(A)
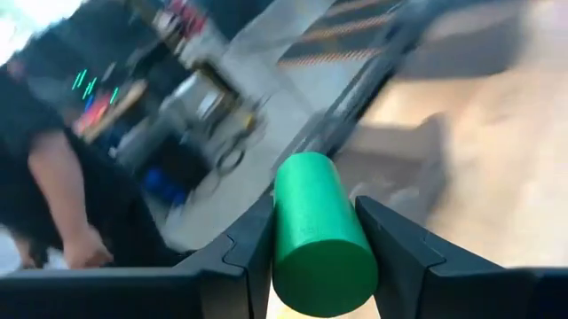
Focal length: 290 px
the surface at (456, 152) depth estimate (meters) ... 0.36
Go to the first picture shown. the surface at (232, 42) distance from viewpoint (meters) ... 3.91
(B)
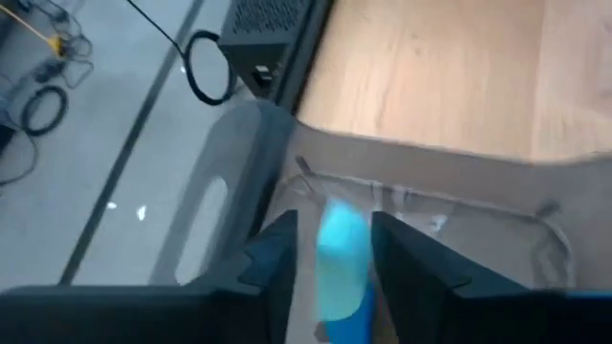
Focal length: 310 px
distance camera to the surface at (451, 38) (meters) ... 0.23
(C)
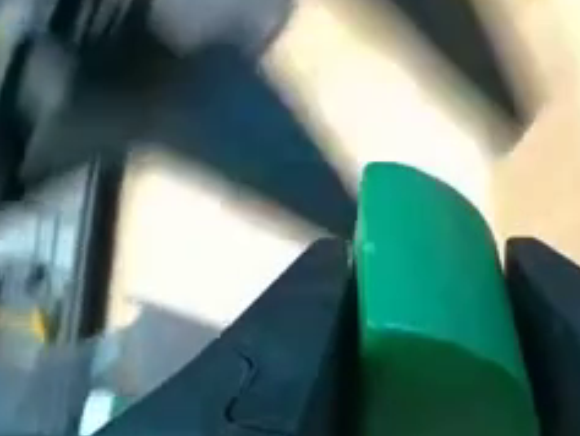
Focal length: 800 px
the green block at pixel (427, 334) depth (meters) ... 0.08
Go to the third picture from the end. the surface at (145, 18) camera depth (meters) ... 2.98
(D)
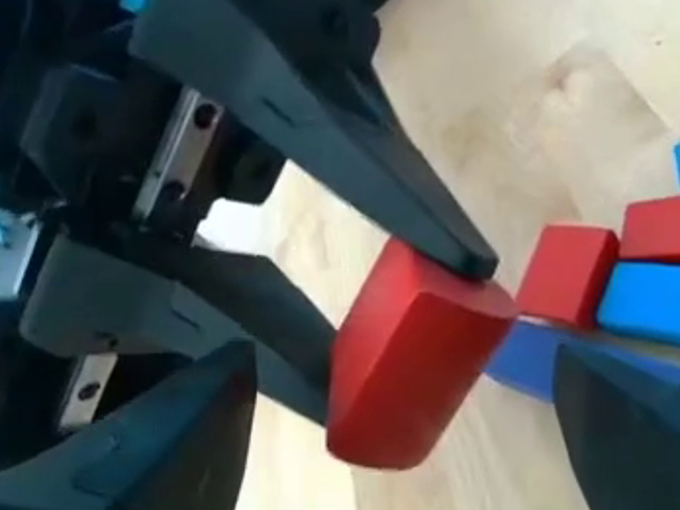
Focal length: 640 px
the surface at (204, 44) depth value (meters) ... 0.12
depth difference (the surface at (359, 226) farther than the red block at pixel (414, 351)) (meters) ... 0.29
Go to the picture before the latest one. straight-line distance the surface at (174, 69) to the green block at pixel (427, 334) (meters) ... 0.11
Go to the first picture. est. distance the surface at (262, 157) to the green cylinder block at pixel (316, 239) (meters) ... 2.08
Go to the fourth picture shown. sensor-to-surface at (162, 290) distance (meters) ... 0.14
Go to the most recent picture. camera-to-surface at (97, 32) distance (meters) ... 0.14
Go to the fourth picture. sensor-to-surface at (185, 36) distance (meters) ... 0.12
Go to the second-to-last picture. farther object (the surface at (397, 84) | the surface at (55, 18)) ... surface at (397, 84)
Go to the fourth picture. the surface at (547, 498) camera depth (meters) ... 0.22
